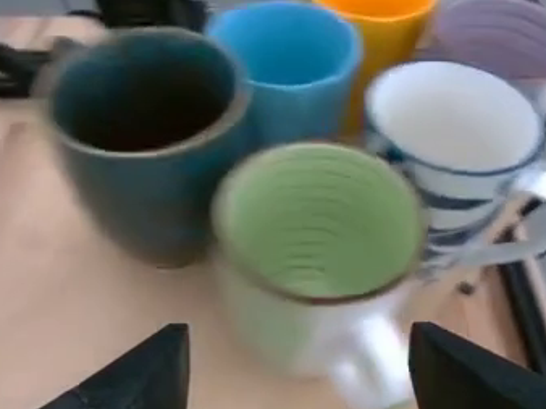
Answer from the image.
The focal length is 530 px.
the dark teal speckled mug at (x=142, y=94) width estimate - 9 cm
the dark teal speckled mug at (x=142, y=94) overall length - 13 cm
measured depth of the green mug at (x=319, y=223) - 25 cm
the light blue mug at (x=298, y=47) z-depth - 34 cm
